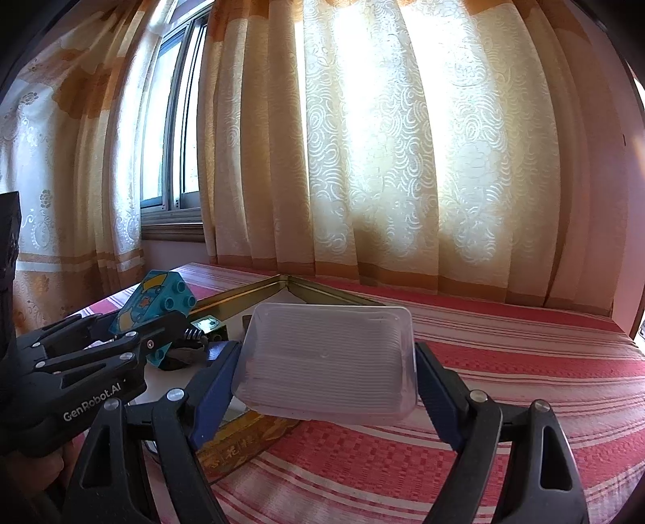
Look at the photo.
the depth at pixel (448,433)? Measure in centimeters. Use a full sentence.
Pixel (448,433) is at a depth of 6.5 centimeters.
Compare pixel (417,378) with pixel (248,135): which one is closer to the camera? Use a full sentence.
Comparing how far pixel (417,378) and pixel (248,135) are from the camera, the nearer is pixel (417,378).
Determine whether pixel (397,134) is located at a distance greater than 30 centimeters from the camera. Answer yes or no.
yes
